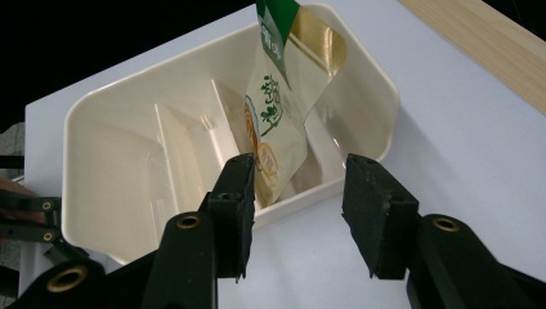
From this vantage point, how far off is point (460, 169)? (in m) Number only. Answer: 0.239
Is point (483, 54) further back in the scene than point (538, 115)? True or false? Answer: True.
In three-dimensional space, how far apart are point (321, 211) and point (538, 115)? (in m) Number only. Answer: 0.216
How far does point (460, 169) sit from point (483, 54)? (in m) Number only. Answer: 0.172
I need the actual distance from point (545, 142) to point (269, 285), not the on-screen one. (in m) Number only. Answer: 0.262
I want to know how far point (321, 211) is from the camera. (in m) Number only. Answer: 0.244
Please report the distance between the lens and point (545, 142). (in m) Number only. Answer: 0.237
